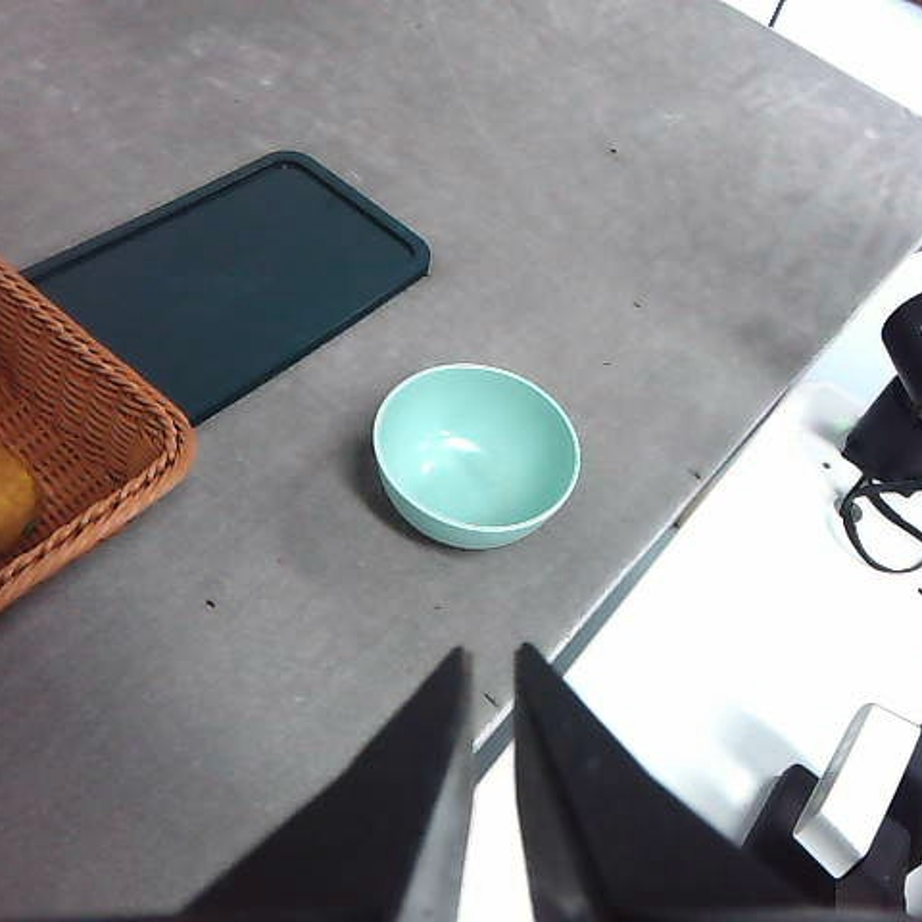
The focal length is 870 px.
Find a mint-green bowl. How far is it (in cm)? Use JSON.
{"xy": [477, 456], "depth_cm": 55.9}
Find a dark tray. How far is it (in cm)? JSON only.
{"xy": [231, 279], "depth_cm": 60.4}
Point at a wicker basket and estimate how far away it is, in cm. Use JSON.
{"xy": [47, 413], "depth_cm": 49.9}
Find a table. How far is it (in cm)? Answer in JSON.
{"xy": [673, 212], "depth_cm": 76.3}
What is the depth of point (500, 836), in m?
0.428
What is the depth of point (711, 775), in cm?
46.7
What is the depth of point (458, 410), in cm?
55.5
